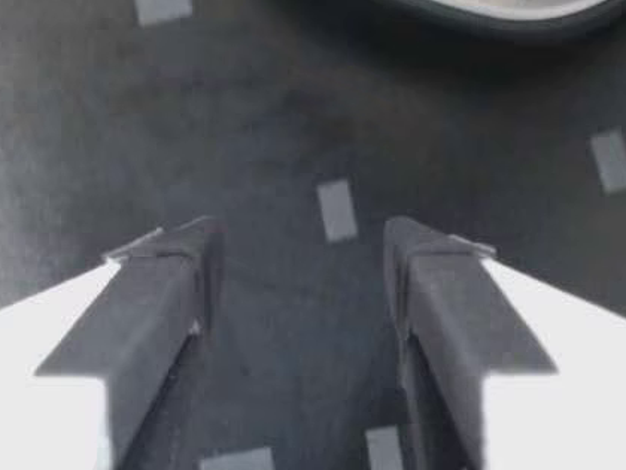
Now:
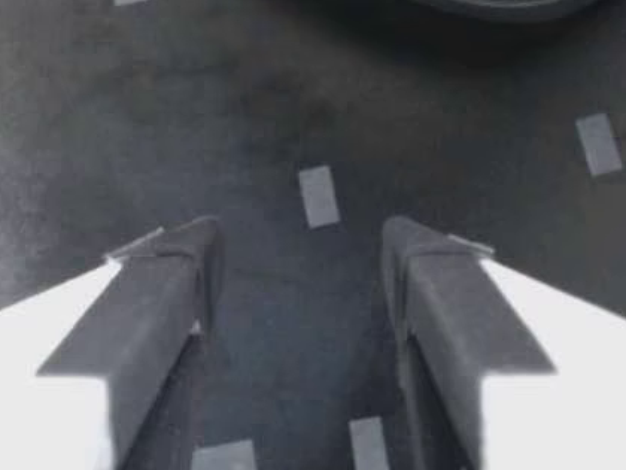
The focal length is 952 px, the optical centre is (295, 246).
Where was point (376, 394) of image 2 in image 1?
[392, 404]
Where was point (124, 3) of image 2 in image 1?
[148, 23]
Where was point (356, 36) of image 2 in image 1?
[375, 55]
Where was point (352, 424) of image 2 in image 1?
[368, 433]
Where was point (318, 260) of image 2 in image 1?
[336, 273]
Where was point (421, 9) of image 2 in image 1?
[437, 30]
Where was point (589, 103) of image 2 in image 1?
[603, 121]
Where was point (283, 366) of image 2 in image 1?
[301, 376]
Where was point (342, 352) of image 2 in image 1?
[358, 364]
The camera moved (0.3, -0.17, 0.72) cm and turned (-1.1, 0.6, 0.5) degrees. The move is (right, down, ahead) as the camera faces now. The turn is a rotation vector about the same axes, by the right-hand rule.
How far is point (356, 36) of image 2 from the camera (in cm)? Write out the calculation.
Same point in image 1: (375, 55)
Lens distortion: small
Without the rotation = (375, 55) rotated by (1.1, -0.6, -0.5) degrees = (364, 35)
Parallax in x = 364 - 356 = 8 px, too small to triangulate
Depth by eye ~ 31.2 cm
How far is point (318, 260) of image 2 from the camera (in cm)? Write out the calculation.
Same point in image 1: (336, 273)
Lens distortion: small
Without the rotation = (336, 273) rotated by (1.1, -0.6, -0.5) degrees = (326, 254)
Parallax in x = 326 - 318 = 8 px, too small to triangulate
Depth by eye ~ 29.7 cm
